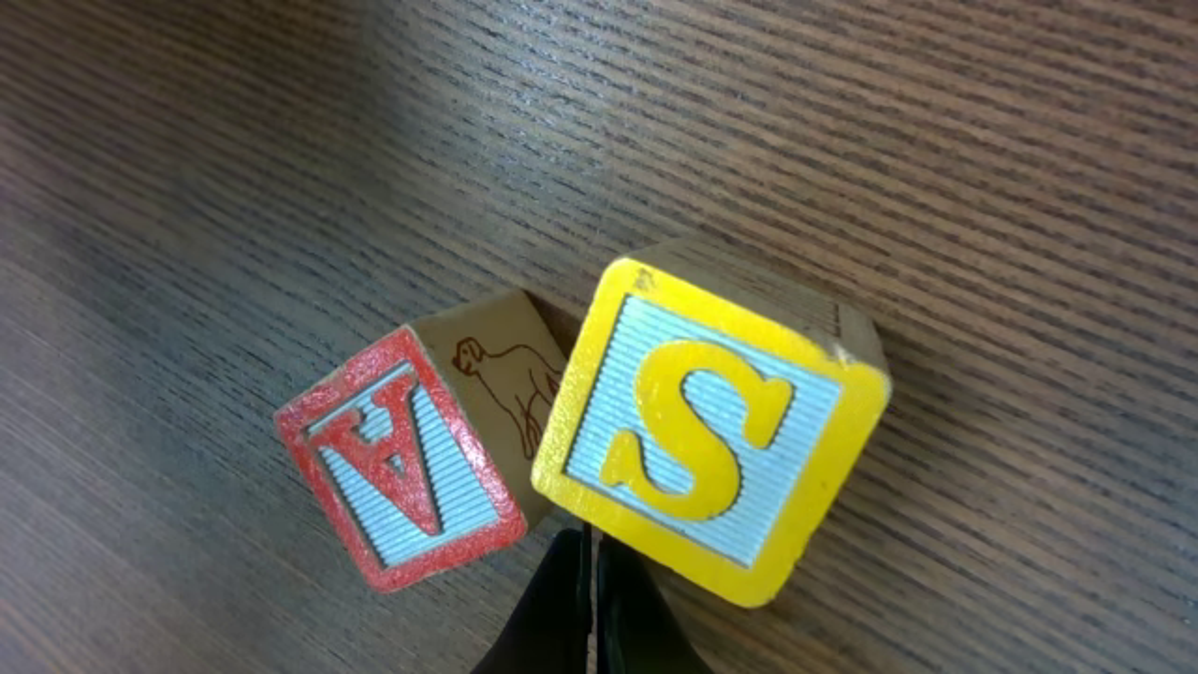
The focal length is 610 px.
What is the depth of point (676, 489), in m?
0.064
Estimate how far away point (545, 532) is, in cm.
10.7
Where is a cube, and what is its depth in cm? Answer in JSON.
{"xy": [725, 394], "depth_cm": 6.0}
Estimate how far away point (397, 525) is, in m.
0.079
